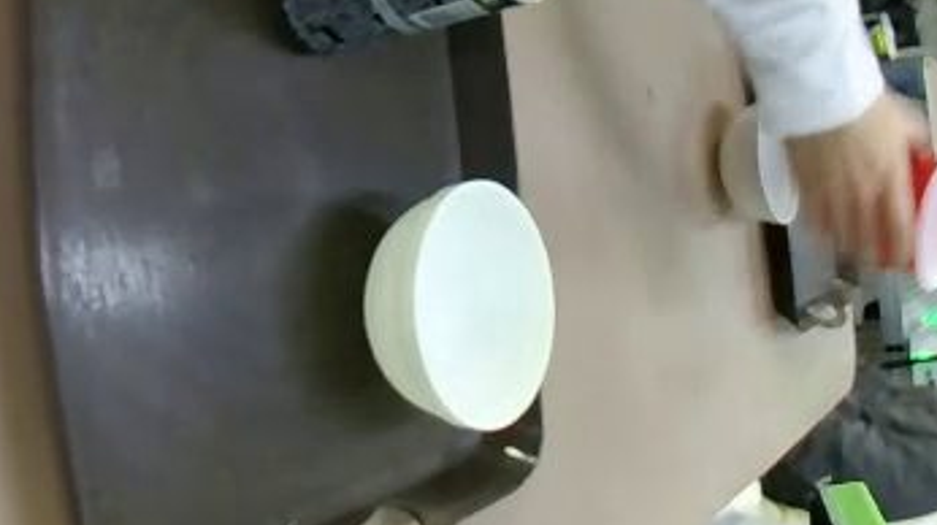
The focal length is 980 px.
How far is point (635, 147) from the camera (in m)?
0.72
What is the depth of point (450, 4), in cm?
37.3
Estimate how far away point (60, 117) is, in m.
0.32
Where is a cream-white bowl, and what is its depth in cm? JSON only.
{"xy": [459, 280], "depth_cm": 42.1}
